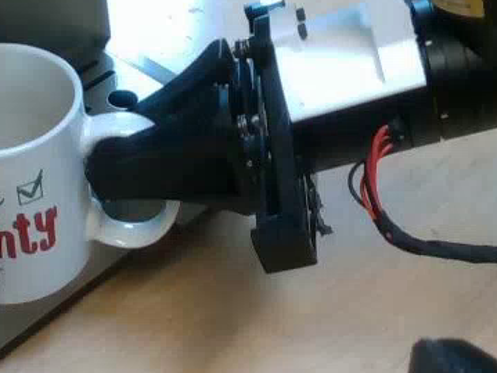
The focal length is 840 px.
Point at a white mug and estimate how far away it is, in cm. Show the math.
Pixel: (3, 101)
Endpoints: (9, 44), (84, 266)
Apparent size = sqrt((84 - 9)^2 + (266 - 44)^2) = 234 px
Physical size: about 11.0 cm
Distance = focal length * physical size / apparent size = 840 * 11.0 / 234 = 39.5 cm
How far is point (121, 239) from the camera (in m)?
0.398
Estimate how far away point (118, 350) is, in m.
0.451
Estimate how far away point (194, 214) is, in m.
0.504
